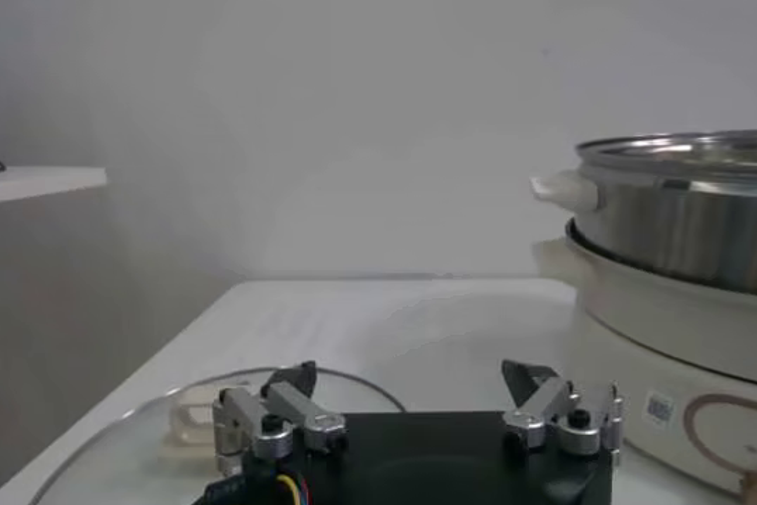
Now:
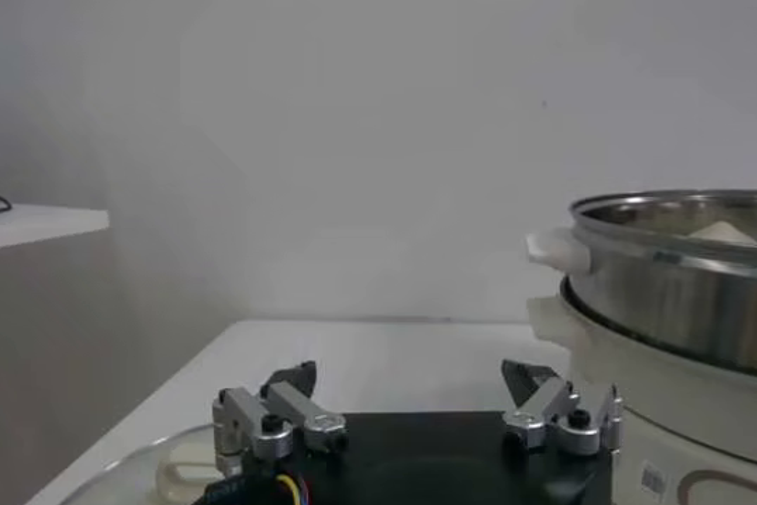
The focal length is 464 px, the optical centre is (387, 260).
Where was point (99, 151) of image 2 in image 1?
[90, 112]
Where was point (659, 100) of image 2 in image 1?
[662, 45]
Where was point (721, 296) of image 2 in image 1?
[731, 219]
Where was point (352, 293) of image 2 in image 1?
[353, 251]
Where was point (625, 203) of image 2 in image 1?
[632, 146]
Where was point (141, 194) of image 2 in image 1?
[136, 157]
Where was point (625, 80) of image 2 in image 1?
[628, 25]
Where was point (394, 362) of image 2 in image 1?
[398, 316]
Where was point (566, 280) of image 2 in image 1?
[572, 223]
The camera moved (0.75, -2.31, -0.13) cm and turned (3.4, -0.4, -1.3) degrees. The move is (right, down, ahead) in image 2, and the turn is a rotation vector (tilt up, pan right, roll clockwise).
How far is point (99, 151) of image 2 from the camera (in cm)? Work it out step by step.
Same point in image 1: (90, 112)
Lens distortion: small
Without the rotation = (90, 112) rotated by (-3.4, 0.4, 1.3) degrees = (103, 136)
Shift in y = 136 − 151 = -15 px
Pixels from centre = 136 − 260 = -124 px
Depth = (focal length × move down − pixels from centre × move ahead) / shift = (464 × (-2.31) − (-124) × (-0.13)) / (-15) = (-1071.84 − 16.12) / (-15) = -1087.96 / (-15) = 72.5 cm
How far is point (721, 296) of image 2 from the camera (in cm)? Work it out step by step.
Same point in image 1: (731, 219)
Lens distortion: small
Without the rotation = (731, 219) rotated by (-3.4, 0.4, 1.3) degrees = (736, 254)
Shift in y = 254 − 296 = -42 px
Pixels from centre = 254 − 260 = -6 px
Depth = (focal length × move down − pixels from centre × move ahead) / shift = (464 × (-2.31) − (-6) × (-0.13)) / (-42) = (-1071.84 − 0.78) / (-42) = -1072.62 / (-42) = 25.5 cm
